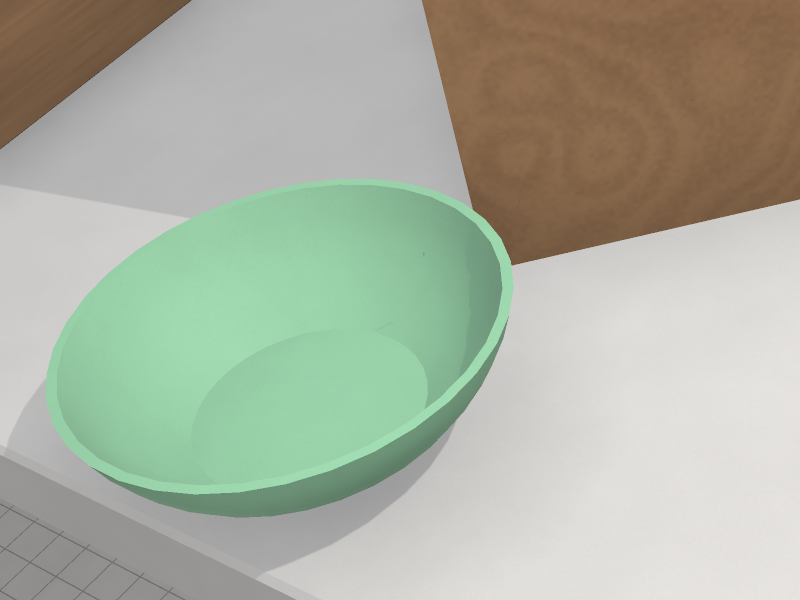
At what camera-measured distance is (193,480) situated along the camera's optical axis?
0.418 metres

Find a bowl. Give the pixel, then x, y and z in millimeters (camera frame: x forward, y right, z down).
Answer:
[283,347], at (461, -35, 14)

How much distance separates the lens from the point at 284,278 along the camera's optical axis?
468 millimetres

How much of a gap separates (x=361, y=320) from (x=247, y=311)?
0.035m

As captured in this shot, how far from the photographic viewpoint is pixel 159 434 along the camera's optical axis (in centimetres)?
43.4

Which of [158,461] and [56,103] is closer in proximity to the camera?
[158,461]

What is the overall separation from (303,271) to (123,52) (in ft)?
0.714

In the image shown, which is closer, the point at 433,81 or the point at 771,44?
the point at 771,44

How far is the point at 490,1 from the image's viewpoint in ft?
1.377

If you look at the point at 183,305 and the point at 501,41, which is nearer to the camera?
the point at 501,41

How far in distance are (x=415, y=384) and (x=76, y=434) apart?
9.5 centimetres

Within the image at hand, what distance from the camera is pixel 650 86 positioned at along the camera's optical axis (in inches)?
17.29

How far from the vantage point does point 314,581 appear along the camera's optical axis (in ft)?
1.278

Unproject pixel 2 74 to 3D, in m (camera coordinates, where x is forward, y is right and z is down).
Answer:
(0.596, -0.153, -0.087)

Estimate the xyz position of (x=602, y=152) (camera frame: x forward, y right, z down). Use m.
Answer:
(0.451, 0.059, -0.043)

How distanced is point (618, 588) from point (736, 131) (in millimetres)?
152

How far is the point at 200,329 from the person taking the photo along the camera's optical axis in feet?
1.513

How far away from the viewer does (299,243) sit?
0.468 m
